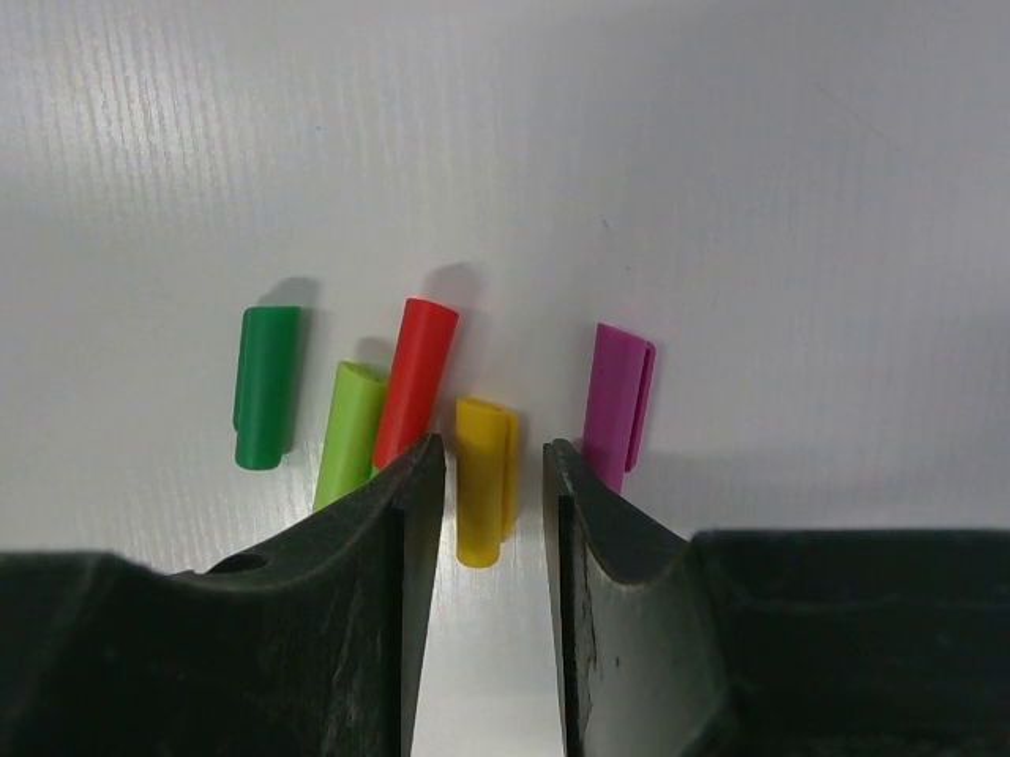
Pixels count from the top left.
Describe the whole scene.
Several small, colourful plastic pieces that look like pen caps lie on a plain, pale grey surface. They are dark green, light green, red, yellow and purple. Two black gripper fingers reach in from the bottom, on either side of the yellow piece.

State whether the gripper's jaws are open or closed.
Open, with a gap between them.

Give me the direct distance from the dark green cap @ x=265, y=387 to the yellow cap @ x=485, y=475. Measure in meters.
0.057

Please estimate the real-world length of the yellow cap @ x=485, y=475, taking its longest visible dimension. Measure in meters.
0.042

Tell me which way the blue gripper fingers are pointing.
The gripper fingers are black, not blue, and they point toward the top of the photo.

Width of the yellow cap @ x=485, y=475 greater than 0.03 m? True or false?
False.

